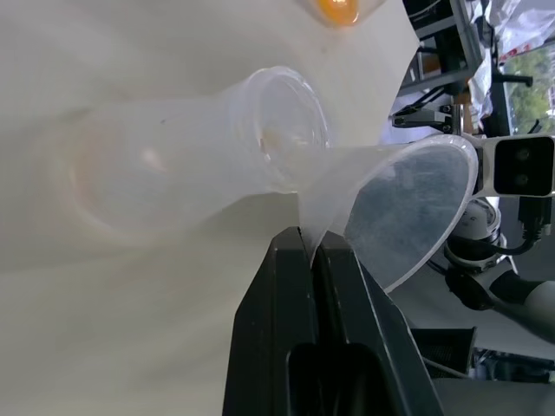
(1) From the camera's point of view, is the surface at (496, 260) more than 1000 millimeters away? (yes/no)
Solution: No
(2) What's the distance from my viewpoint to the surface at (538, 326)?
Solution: I'd say 369 millimeters.
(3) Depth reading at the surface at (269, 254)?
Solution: The surface at (269, 254) sits about 76 millimeters away.
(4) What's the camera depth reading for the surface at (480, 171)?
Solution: It's 245 millimeters away.
